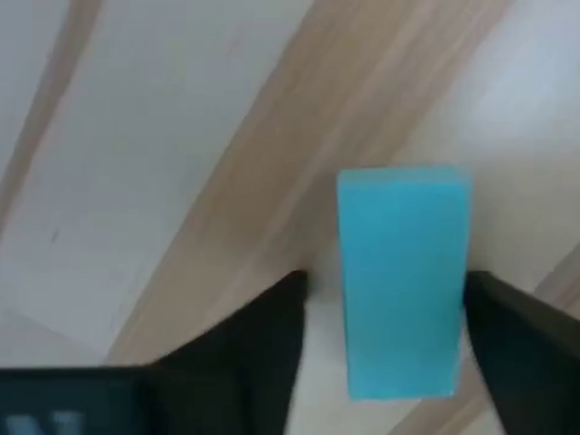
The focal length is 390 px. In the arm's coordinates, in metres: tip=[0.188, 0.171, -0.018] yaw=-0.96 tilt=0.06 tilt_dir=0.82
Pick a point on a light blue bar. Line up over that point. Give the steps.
Light blue bar: at (404, 280)
Where the gripper would land: (384, 287)
Error right in the image ≈ 0.003 m
Error up in the image ≈ 0.013 m
Image right, in the arm's axes = (cos(yaw), sin(yaw)) = (cos(-0.96), sin(-0.96)) = (0.574, -0.819)
Image up, in the arm's axes = (-sin(yaw), cos(yaw)) = (0.819, 0.574)
Move = error right × image right + error up × image up = 0.003 × (0.574, -0.819) + 0.013 × (0.819, 0.574) = (0.012, 0.005) m
Goal = tip + move = (0.188, 0.171) + (0.012, 0.005) = (0.200, 0.176) m
Length of the move = √(0.012² + 0.005²) = 0.013 m
Lined up to begin with (within 0.02 m)? 0.013 < 0.02, so yes
